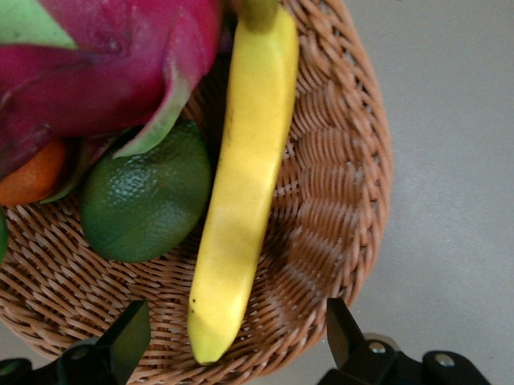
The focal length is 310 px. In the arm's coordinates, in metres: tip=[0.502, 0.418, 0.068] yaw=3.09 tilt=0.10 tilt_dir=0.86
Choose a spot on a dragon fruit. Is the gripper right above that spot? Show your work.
Dragon fruit: at (129, 60)
Where the gripper would land: (239, 302)
Offset right in the image ≈ -0.035 m
Offset up in the image ≈ 0.117 m
Image right, in the arm's axes = (cos(yaw), sin(yaw)) = (cos(3.09), sin(3.09)) = (-0.999, 0.052)
Image up, in the arm's axes = (-sin(yaw), cos(yaw)) = (-0.052, -0.999)
Move = offset right · image right + offset up · image up = -0.035 · (-0.999, 0.052) + 0.117 · (-0.052, -0.999) = (0.029, -0.119) m
New position = tip + move = (0.502, 0.418) + (0.029, -0.119) = (0.531, 0.299) m
Distance to move = √(0.029² + (-0.119)²) = 0.122 m
Lined up (within 0.02 m)? 0.122 ≥ 0.02, so no
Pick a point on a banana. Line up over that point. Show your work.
Banana: at (261, 92)
Where the gripper would land: (239, 302)
Offset right in the image ≈ 0.012 m
Offset up in the image ≈ 0.108 m
Image right, in the arm's axes = (cos(yaw), sin(yaw)) = (cos(3.09), sin(3.09)) = (-0.999, 0.052)
Image up, in the arm's axes = (-sin(yaw), cos(yaw)) = (-0.052, -0.999)
Move = offset right · image right + offset up · image up = 0.012 · (-0.999, 0.052) + 0.108 · (-0.052, -0.999) = (-0.018, -0.107) m
New position = tip + move = (0.502, 0.418) + (-0.018, -0.107) = (0.484, 0.311) m
Distance to move = √((-0.018)² + (-0.107)²) = 0.109 m
Lined up before the move (within 0.02 m)? 0.109 ≥ 0.02, so no
